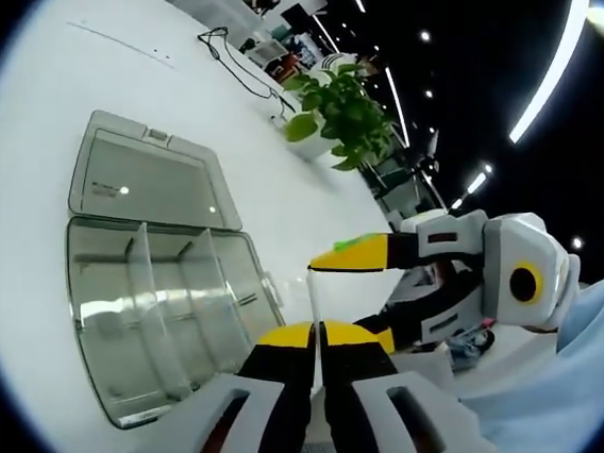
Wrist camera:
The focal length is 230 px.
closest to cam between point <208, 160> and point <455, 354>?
point <208, 160>
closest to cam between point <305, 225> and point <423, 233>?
point <423, 233>
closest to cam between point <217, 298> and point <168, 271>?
point <168, 271>
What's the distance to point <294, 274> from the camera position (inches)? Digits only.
12.6
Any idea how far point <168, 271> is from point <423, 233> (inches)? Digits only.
7.7
